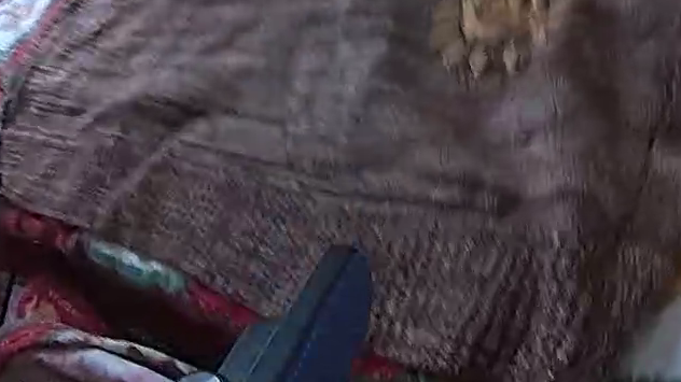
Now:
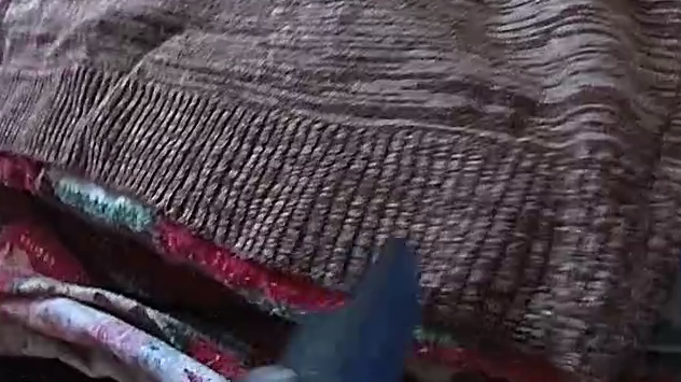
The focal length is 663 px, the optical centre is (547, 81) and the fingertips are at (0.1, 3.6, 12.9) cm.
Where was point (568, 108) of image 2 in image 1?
[545, 201]
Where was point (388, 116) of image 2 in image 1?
[395, 203]
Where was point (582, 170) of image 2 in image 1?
[555, 253]
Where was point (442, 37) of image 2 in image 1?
[441, 135]
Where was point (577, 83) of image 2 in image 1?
[553, 179]
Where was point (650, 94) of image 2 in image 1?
[615, 188]
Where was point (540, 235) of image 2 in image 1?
[521, 305]
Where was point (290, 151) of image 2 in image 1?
[310, 230]
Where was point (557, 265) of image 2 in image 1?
[535, 329]
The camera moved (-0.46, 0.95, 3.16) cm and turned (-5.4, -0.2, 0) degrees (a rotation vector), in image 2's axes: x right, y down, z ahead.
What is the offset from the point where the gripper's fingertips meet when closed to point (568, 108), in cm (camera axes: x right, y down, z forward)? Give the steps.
Same point in image 1: (545, 201)
Lens distortion: too large to triangulate
Estimated depth ≈ 14.3 cm
Right of the camera = (x - centre x) · depth / focal length = (568 - 547) · 14.3 / 663 = 0.5 cm
Down from the camera = (y - centre y) · depth / focal length = (108 - 81) · 14.3 / 663 = 0.6 cm
From the fingertips = (right, down, depth) - fingertips = (0.5, 0.6, 14.3) - (0.1, 3.6, 12.9) = (0.4, -3.0, 1.4) cm
If I closed now, would that point be between the fingertips? no
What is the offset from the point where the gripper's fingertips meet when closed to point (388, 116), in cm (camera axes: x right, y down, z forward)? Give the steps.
Same point in image 1: (395, 203)
Lens distortion: too large to triangulate
Estimated depth ≈ 16.4 cm
Right of the camera = (x - centre x) · depth / focal length = (388 - 547) · 16.4 / 663 = -3.9 cm
Down from the camera = (y - centre y) · depth / focal length = (116 - 81) · 16.4 / 663 = 0.9 cm
From the fingertips = (right, down, depth) - fingertips = (-3.9, 0.9, 16.4) - (0.1, 3.6, 12.9) = (-4.0, -2.7, 3.5) cm
If I closed now, would that point be between the fingertips? no
